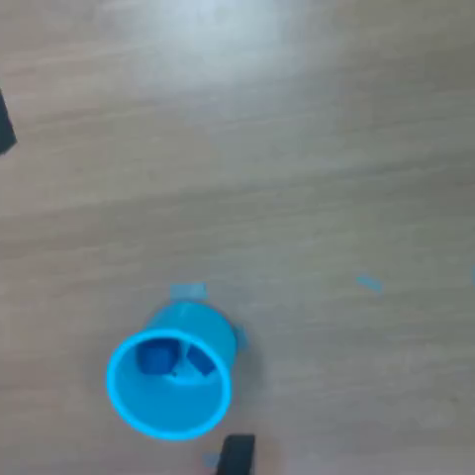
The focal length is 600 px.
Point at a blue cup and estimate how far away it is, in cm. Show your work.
Location: (178, 405)
Endpoints: (141, 331), (220, 420)
Size in the image = √((220 − 141)² + (420 − 331)²) = 119 px
True size ≈ 9.6 cm
Depth = focal length × true size ÷ size in the image = 600 × 9.6 ÷ 119 = 48.4 cm
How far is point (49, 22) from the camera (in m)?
0.468
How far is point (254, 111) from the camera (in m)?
0.480
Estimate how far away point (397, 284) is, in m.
0.520
